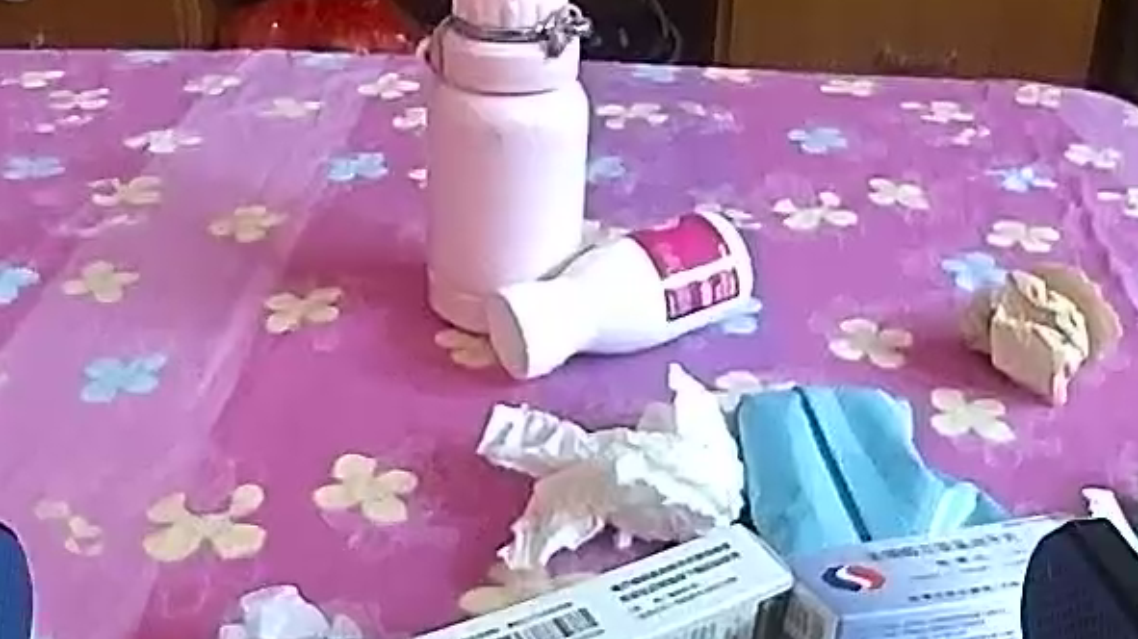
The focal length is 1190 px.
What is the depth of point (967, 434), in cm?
45.2
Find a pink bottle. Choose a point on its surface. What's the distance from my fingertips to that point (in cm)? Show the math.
Where the fingertips would meet: at (525, 517), depth: about 13.1 cm
Pink bottle: at (505, 108), depth: about 47.6 cm
Ahead = object depth - fingertip depth = 47.6 - 13.1 = 34.5 cm
Right of the fingertips: about -0.9 cm
Down from the fingertips: about -7.5 cm
Straight-line distance = sqrt(ahead^2 + right^2 + down^2) = sqrt(34.5^2 + (-0.9)^2 + (-7.5)^2) = 35.3 cm
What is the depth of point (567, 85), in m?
0.486
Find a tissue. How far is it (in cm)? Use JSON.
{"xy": [665, 482], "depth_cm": 37.7}
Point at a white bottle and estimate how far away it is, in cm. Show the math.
Pixel: (634, 291)
Edges: (491, 338), (747, 253)
Span in the image = sqrt((747 - 491)^2 + (338 - 253)^2) = 270 px
Physical span: about 11.5 cm
Distance from the camera = focal length * physical span / span in the image = 1190 * 11.5 / 270 = 50.7 cm
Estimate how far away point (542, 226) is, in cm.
49.9
